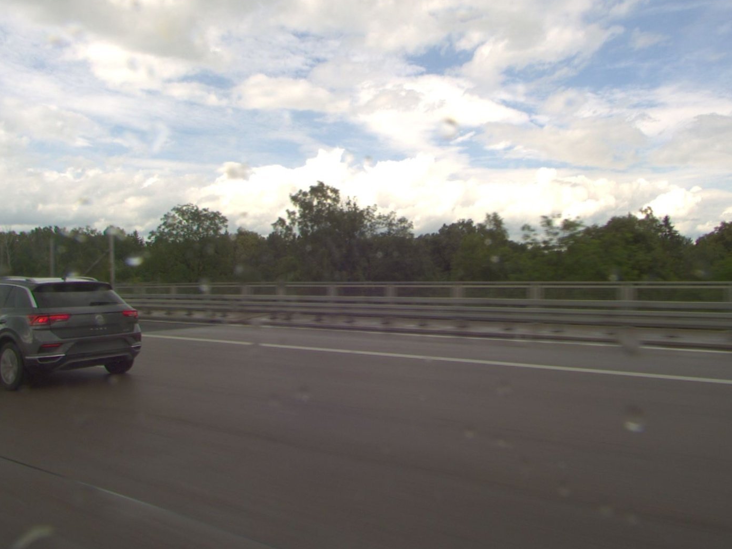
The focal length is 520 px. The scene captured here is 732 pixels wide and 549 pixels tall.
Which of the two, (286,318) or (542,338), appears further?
(286,318)

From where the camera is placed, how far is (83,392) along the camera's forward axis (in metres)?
6.81

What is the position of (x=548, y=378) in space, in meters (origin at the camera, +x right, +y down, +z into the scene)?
(2.82, 1.54, 8.03)

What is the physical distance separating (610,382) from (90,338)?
7.21 meters

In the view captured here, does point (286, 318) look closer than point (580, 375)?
No

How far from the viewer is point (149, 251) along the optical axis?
68567 millimetres

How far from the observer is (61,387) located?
6456mm

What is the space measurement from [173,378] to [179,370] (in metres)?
0.57

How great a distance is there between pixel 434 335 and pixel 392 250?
53174 millimetres

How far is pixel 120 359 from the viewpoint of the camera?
21.4ft

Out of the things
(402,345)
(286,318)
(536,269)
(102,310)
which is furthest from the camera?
(536,269)

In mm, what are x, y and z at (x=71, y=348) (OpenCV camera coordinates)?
(-3623, 868, 6356)

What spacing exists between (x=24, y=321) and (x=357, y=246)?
53.7m

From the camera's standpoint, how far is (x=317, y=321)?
1781 centimetres

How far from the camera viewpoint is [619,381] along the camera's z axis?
8.07 m

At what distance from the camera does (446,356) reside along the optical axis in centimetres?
1027

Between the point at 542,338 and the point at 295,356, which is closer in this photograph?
the point at 295,356

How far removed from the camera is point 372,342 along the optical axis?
41.6 ft

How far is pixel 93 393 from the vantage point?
22.2 feet

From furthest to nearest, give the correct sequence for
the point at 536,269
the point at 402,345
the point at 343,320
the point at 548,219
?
the point at 536,269 > the point at 548,219 > the point at 343,320 > the point at 402,345

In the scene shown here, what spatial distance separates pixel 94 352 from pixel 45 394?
3.22 feet

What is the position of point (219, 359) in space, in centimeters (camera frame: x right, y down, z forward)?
(-280, 156, 992)

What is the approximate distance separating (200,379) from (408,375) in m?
3.20
